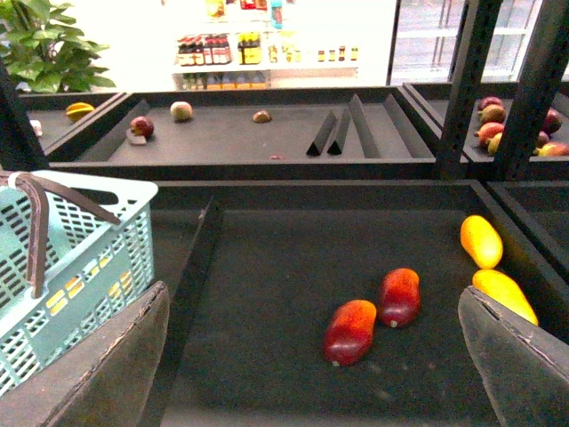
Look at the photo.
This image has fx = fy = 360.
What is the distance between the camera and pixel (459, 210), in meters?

It's roughly 0.845 meters from the lens.

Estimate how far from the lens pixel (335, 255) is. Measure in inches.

Approximately 28.3 inches.

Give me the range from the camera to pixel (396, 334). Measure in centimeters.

Its depth is about 54.8 centimeters.

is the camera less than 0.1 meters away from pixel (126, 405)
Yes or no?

Yes.

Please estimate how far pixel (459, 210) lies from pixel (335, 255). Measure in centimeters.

Approximately 35.2 centimeters.

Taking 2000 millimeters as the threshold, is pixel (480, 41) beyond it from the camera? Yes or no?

No.

